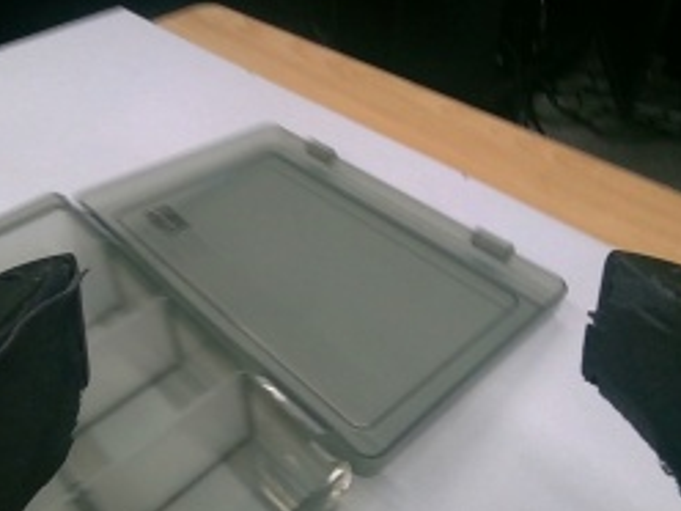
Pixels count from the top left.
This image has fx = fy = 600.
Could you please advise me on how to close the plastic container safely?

Swing the lid over gently and press near the latches until it shuts, without forcing the hinge.

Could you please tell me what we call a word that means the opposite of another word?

A word with the opposite meaning is called an antonym.

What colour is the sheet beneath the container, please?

The sheet is white.

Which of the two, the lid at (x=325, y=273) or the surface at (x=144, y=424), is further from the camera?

the lid at (x=325, y=273)

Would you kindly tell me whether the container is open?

Yes, the container is open.

